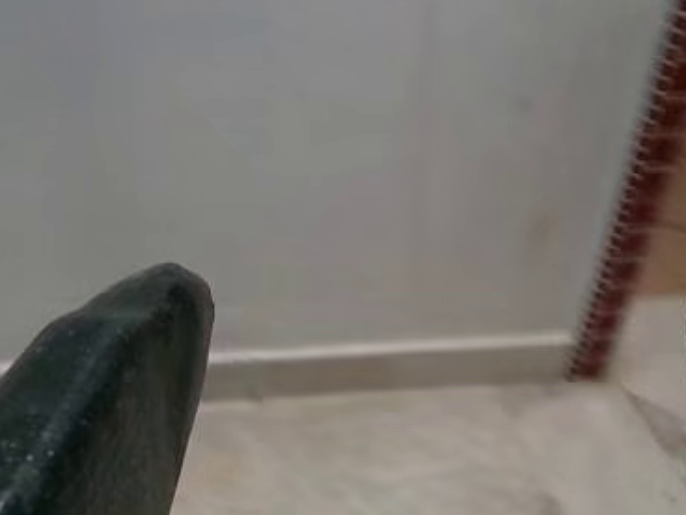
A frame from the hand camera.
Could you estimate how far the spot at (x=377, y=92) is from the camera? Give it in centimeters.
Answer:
90.2 cm
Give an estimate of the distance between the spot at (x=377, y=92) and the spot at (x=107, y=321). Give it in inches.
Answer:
33.5 in
